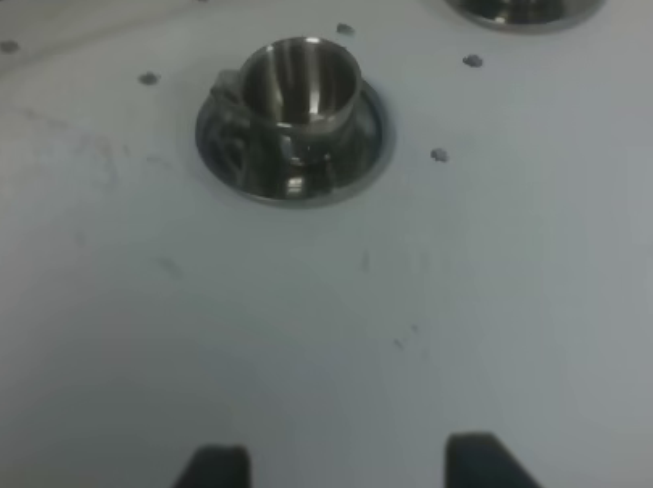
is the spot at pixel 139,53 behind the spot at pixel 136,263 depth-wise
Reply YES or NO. YES.
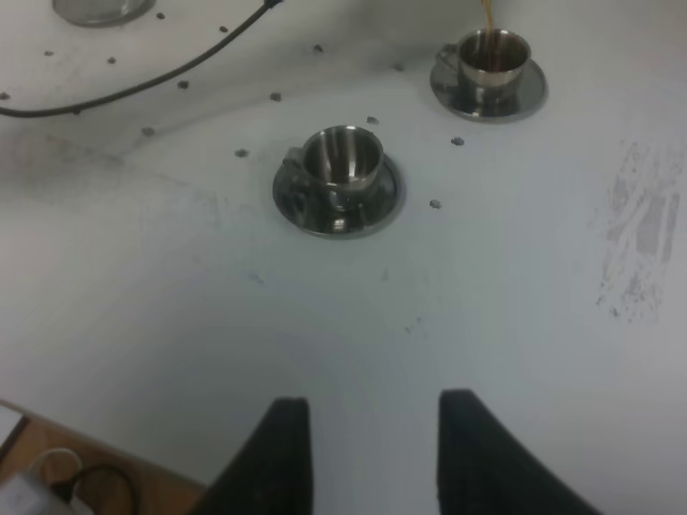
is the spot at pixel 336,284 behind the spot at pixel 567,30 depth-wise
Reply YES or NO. NO.
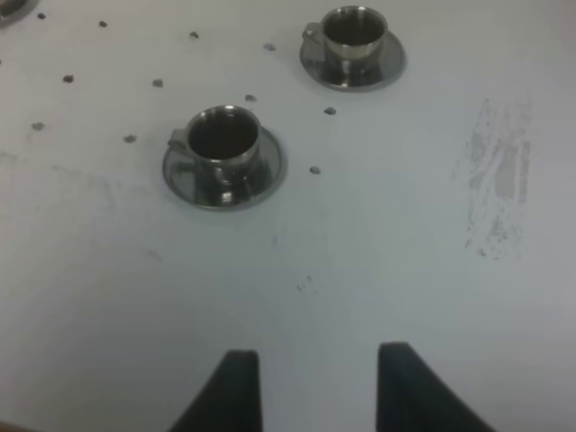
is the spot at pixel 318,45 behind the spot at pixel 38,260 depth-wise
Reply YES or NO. YES.
